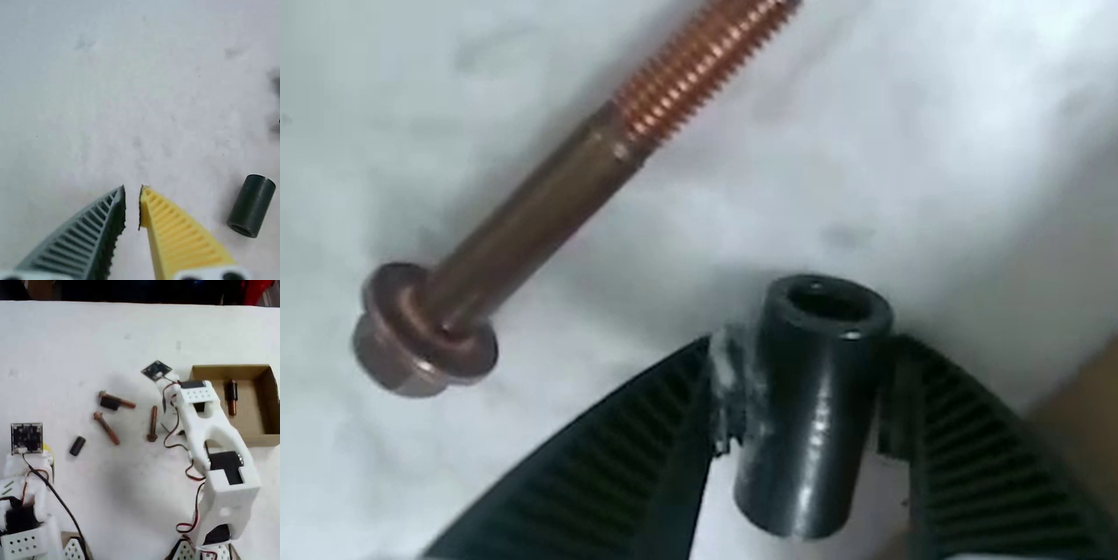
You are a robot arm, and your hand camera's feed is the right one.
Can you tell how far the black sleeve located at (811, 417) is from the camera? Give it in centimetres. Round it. 11 cm
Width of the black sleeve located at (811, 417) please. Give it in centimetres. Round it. 2 cm
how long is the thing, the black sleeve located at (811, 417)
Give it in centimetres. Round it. 4 cm
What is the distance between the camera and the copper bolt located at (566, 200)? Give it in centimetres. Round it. 10 cm
